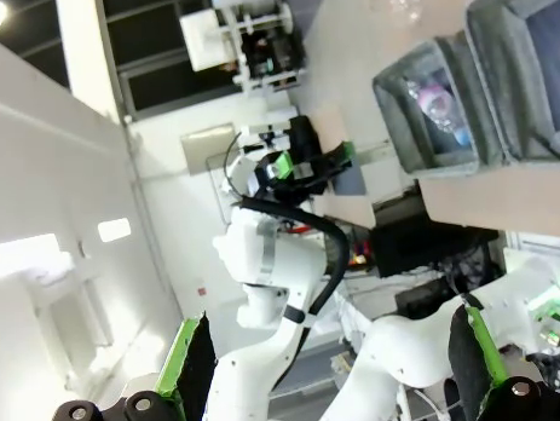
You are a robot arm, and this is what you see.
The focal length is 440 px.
point x=497, y=19-point x=123, y=338 closer to camera = point x=497, y=19
point x=300, y=316 depth value (meters) = 0.76
point x=468, y=183 ↔ point x=123, y=338 distance (meters) = 3.39
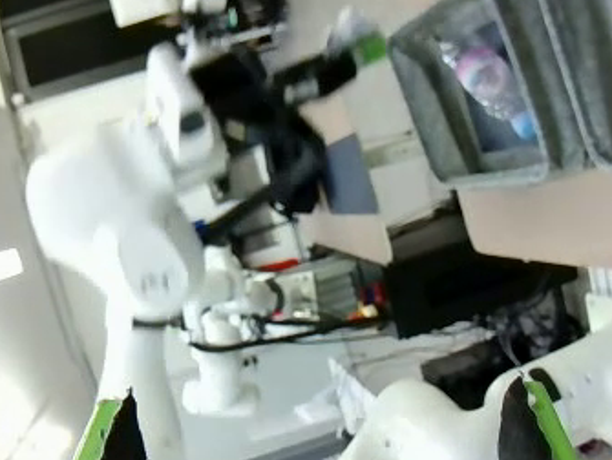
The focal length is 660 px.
point x=75, y=418-point x=351, y=305 closer to camera = point x=351, y=305
point x=358, y=207 depth value (meters) = 2.04
point x=570, y=223 ↔ point x=554, y=347 distance (meters) = 2.05
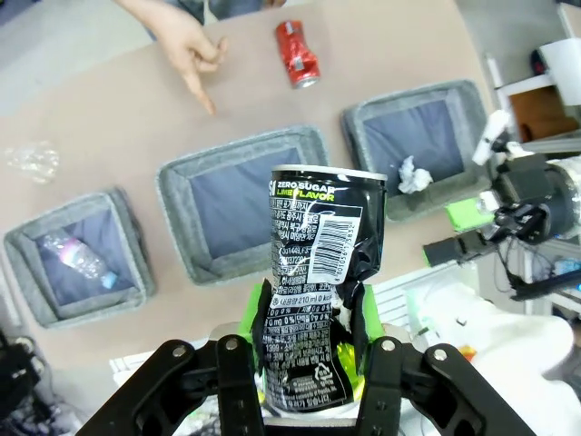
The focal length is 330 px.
point x=260, y=90-point x=344, y=382 closer to camera = point x=344, y=382
point x=258, y=334 depth value (meters) = 0.12
point x=260, y=90 ↔ point x=163, y=154 distance (meters) = 0.22
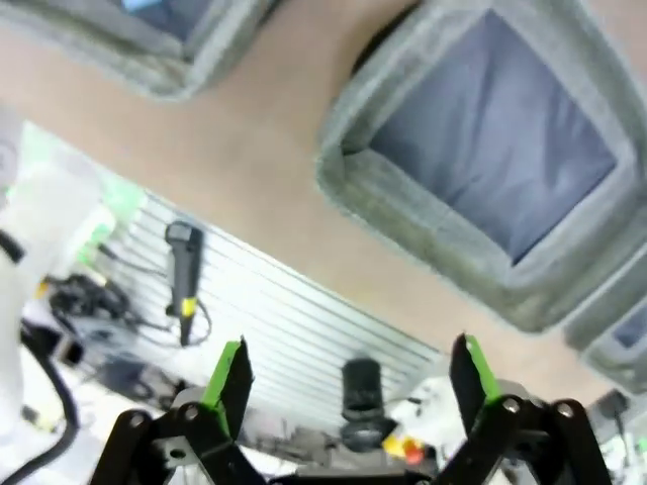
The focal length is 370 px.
point x=148, y=51-point x=541, y=150 closer to camera = point x=148, y=51
point x=379, y=454 depth value (meters) = 0.91
point x=566, y=438 ↔ point x=379, y=454 distance (meters) = 0.99
